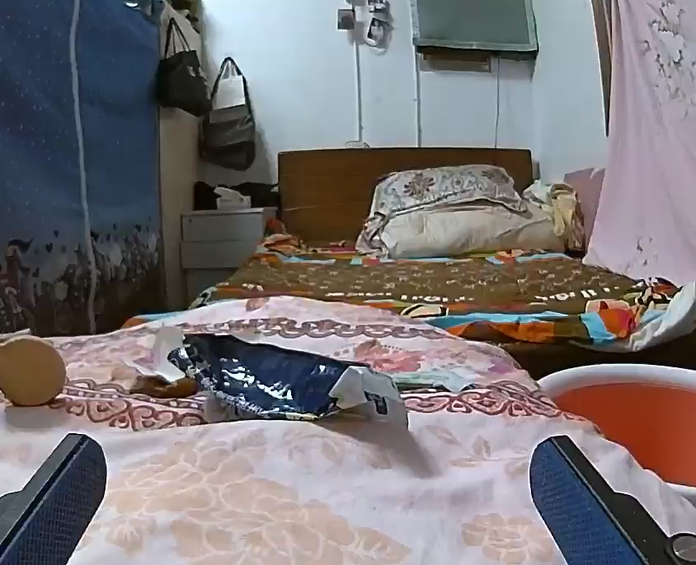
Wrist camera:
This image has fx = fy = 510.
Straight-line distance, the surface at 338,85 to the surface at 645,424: 2.62 m.
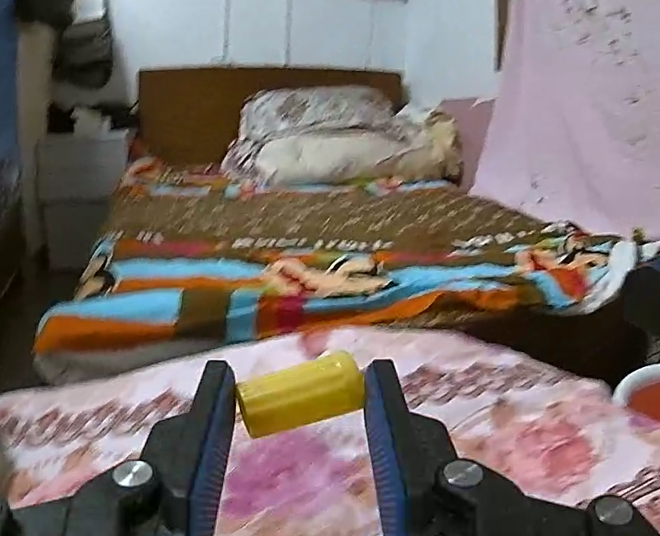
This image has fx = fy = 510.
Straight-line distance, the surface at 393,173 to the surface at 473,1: 0.90 m.
